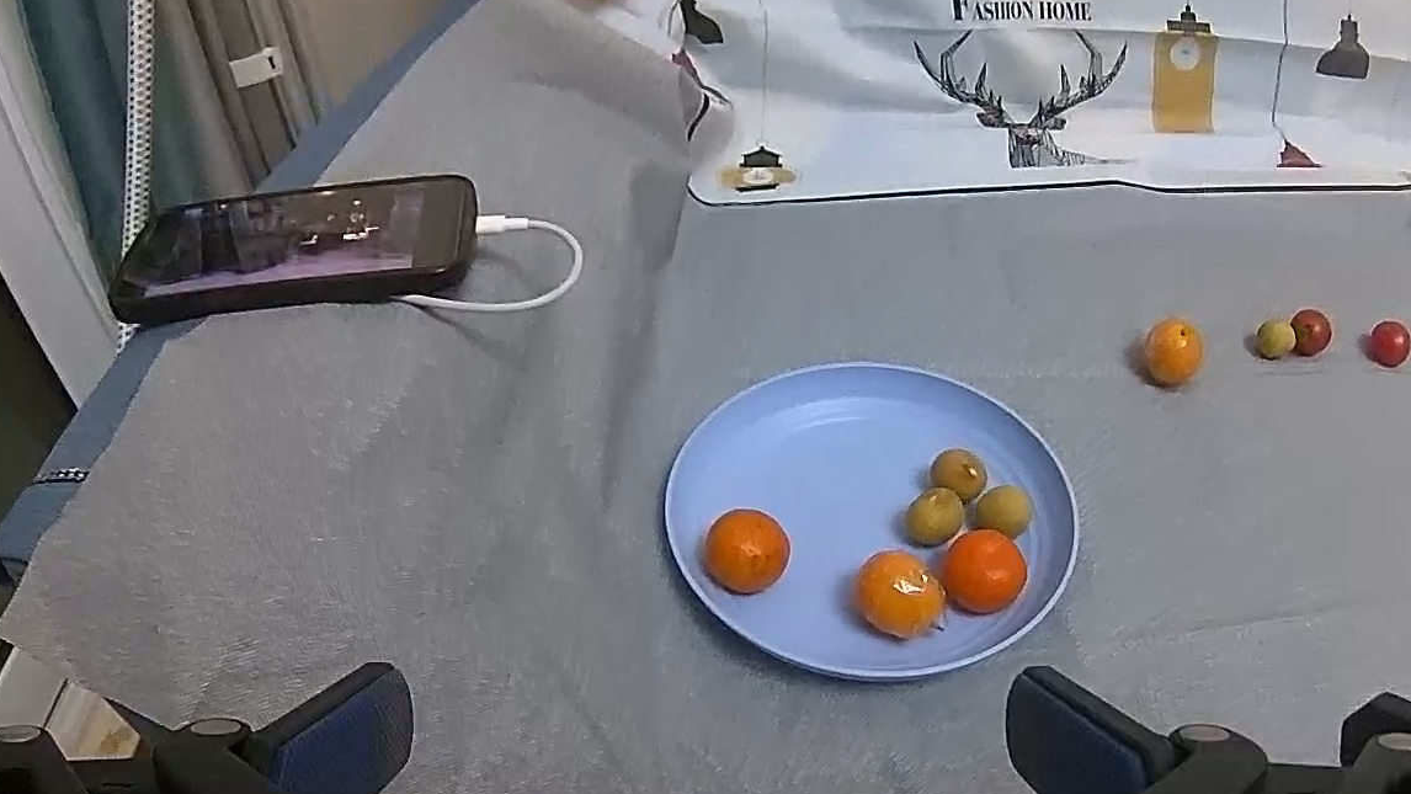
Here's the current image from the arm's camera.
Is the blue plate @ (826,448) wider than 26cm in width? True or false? false
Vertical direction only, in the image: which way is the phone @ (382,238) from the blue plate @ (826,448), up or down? up
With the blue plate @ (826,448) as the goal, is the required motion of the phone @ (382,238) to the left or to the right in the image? right
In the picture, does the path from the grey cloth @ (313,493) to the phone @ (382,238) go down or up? up
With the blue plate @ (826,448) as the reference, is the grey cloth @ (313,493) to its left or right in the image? left
